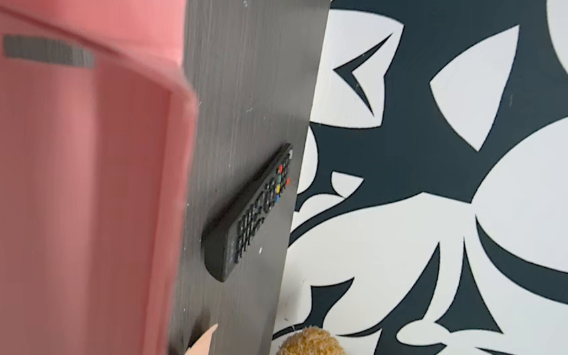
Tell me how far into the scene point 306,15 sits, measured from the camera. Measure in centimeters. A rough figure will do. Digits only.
44
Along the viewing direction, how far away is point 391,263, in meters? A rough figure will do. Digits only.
0.63
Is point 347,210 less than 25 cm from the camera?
no
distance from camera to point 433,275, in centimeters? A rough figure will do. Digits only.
62
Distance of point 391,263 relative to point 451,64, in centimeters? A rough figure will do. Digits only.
23
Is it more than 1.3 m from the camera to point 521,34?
no
